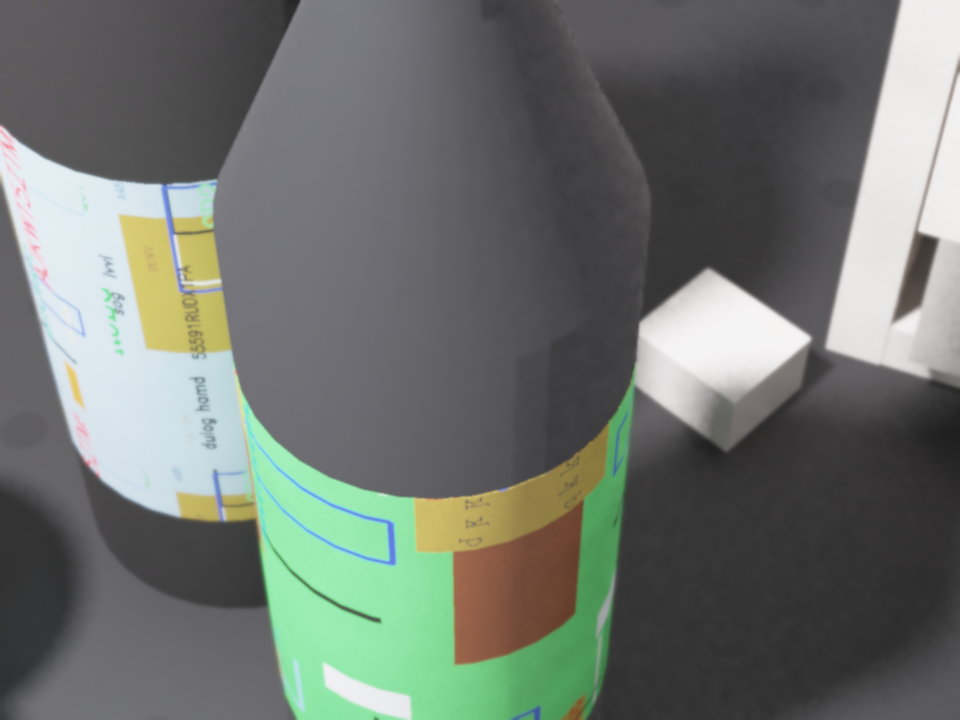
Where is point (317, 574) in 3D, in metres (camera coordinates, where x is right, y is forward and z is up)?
(-0.031, 0.362, -0.041)

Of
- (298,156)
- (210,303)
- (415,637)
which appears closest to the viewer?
(298,156)

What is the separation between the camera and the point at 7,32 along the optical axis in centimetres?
35.4

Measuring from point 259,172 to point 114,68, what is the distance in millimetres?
60

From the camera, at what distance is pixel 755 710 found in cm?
47.3

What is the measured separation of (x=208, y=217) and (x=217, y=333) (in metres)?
0.04

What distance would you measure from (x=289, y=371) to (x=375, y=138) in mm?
49

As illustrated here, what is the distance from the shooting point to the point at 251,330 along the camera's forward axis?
0.32 m

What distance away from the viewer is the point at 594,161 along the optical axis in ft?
1.00

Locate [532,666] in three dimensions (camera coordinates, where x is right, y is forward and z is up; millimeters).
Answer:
(11, 384, -62)

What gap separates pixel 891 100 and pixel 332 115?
0.742 ft

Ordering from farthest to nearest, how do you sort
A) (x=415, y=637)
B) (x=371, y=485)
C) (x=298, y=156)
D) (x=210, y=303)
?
(x=210, y=303), (x=415, y=637), (x=371, y=485), (x=298, y=156)

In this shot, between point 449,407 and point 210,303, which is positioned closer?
point 449,407

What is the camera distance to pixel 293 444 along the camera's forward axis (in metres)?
0.33

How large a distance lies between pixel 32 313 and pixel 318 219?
0.926 ft

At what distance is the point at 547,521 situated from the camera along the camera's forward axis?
0.35m

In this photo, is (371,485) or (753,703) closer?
(371,485)

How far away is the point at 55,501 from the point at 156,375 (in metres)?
0.11

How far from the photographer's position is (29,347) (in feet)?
1.80

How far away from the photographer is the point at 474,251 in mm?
295

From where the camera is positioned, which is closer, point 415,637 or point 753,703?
point 415,637

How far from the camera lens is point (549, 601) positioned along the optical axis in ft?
1.21

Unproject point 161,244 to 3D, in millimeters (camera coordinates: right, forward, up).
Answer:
(-65, 386, 24)
